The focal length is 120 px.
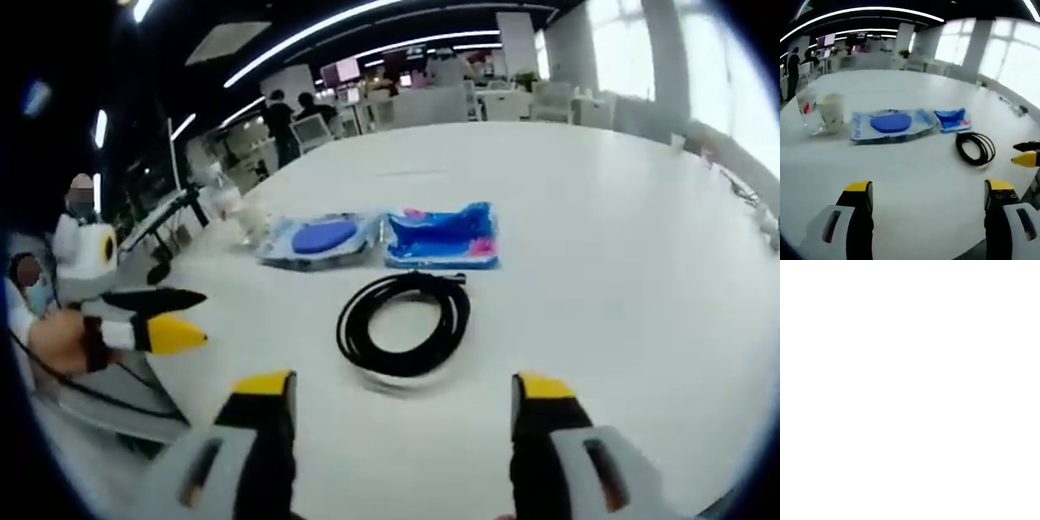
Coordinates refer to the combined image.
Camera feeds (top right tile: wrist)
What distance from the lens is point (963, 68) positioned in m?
2.571

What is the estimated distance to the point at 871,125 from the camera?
0.275 meters

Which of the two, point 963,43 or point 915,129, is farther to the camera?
point 963,43

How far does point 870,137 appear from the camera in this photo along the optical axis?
0.238 meters

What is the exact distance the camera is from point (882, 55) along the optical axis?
1128 millimetres

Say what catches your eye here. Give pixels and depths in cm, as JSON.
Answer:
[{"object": "white tabletop", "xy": [919, 178], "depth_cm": 19.0}]

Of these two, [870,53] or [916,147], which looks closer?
[916,147]

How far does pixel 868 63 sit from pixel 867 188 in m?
1.424

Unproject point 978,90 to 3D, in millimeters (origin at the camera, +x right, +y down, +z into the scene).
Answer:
(712, -430, 1000)

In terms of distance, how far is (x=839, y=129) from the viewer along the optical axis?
25.0 cm

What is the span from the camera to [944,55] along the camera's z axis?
3.234 meters

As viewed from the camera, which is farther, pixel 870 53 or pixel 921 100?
pixel 870 53

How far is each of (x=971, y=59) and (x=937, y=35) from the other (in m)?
2.338

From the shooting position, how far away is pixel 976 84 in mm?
1125

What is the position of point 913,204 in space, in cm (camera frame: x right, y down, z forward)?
(0.2, 11.5, 15.1)

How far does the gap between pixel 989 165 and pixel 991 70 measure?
2.626 m

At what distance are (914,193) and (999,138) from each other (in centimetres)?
37.1

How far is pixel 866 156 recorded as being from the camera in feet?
0.699
